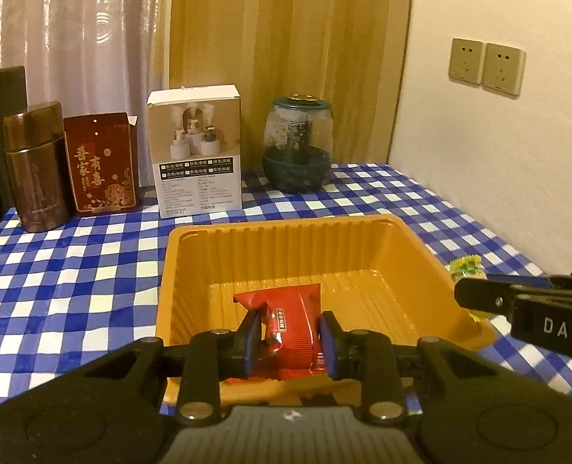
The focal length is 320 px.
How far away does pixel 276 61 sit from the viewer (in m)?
0.552

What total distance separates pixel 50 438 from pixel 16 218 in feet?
1.970

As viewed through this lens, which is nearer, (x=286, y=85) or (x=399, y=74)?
(x=286, y=85)

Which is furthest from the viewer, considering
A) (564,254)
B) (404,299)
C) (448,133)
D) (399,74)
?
(399,74)

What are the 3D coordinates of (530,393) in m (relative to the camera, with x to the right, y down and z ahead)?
(0.057, 0.037, 0.052)

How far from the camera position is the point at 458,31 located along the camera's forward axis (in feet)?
1.574

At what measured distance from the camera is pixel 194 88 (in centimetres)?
45.4

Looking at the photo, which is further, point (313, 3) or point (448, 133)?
point (448, 133)

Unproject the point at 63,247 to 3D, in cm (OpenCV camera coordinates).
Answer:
(-32.4, 2.1, 38.8)

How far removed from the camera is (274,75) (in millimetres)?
564

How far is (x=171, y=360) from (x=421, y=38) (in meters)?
0.753

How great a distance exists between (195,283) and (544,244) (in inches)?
20.86

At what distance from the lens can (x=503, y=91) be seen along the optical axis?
42.7 cm

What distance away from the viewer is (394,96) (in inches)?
26.82

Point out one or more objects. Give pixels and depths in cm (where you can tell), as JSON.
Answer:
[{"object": "red snack packet", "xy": [289, 334], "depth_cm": 14.1}, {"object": "candy packet", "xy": [467, 267], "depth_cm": 19.2}, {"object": "brown flask", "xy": [36, 165], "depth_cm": 37.2}, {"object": "dark red box", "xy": [101, 163], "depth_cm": 43.0}, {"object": "orange plastic tray", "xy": [196, 243], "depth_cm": 34.3}, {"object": "glass jar", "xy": [298, 143]}]

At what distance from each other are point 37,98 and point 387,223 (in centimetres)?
145.3

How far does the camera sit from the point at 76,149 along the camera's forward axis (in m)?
0.405

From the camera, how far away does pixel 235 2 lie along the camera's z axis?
0.463 metres
